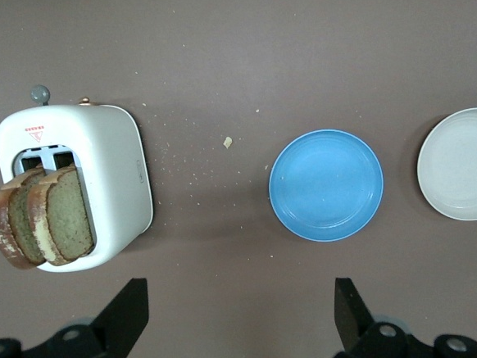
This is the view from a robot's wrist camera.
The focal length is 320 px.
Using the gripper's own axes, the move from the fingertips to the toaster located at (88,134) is 21 centimeters to the left, 8 centimeters up and 24 centimeters forward.
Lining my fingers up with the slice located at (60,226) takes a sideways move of 22 centimeters to the left.
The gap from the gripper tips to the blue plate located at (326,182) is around 42 centimeters.
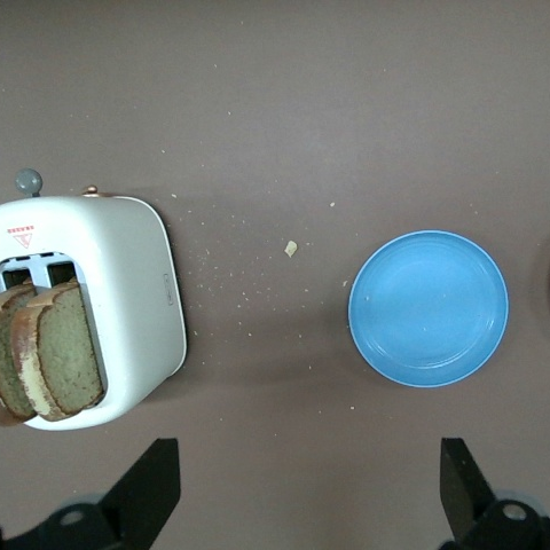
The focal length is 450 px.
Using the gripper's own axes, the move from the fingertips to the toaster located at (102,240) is 21 centimeters to the left, 8 centimeters up and 25 centimeters forward.
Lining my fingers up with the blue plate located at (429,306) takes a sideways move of 12 centimeters to the right.
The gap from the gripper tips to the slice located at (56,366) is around 30 centimeters.
